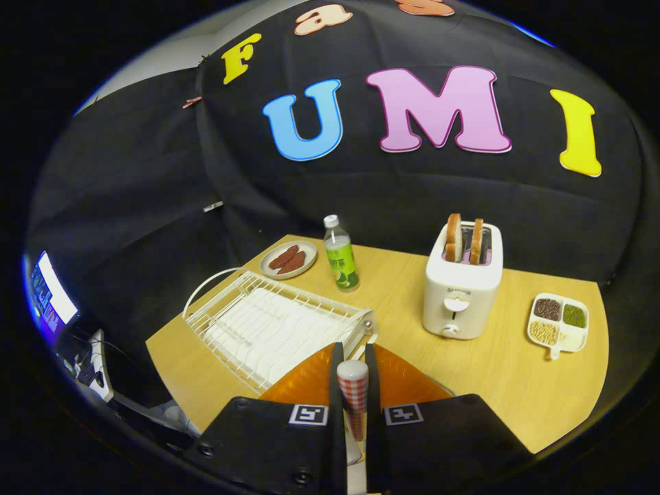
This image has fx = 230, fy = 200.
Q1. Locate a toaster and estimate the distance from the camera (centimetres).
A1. [461, 285], 26.3 cm

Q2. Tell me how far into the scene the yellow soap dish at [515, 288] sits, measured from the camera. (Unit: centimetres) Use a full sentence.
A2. I don't see the yellow soap dish anywhere in the frame.

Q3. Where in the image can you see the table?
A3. [517, 392]

